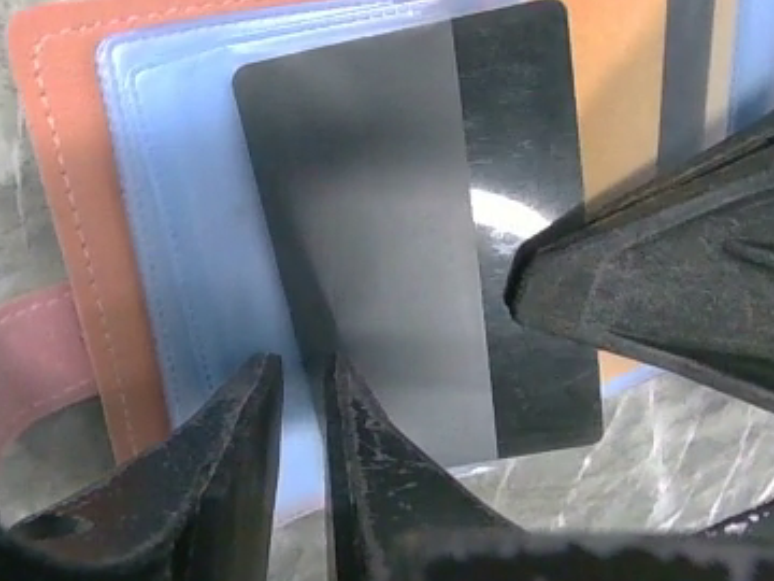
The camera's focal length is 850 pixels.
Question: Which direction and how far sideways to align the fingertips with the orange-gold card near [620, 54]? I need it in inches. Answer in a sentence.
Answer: The sideways correction needed to align the end effector with the orange-gold card near [620, 54] is 2.0 inches to the right.

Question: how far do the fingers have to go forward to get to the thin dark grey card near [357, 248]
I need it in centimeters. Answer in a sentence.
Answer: Measured along the approach axis, the fingertips are short of the thin dark grey card near [357, 248] by 1.5 centimeters.

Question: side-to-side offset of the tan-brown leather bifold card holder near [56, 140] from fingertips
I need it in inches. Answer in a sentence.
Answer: Lining my fingers up with the tan-brown leather bifold card holder near [56, 140] takes a sideways move of 1.7 inches to the left.

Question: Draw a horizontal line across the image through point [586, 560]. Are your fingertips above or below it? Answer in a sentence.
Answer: The fingertips appear above point [586, 560] in the image.

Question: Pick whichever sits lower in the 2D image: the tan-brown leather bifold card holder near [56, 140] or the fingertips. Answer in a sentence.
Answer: The fingertips are lower in the 2D image.

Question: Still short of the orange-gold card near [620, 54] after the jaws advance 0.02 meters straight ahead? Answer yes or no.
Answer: Yes

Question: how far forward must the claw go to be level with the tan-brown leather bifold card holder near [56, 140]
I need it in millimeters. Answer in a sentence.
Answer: Measured along the approach axis, the fingertips are short of the tan-brown leather bifold card holder near [56, 140] by 13 millimeters.

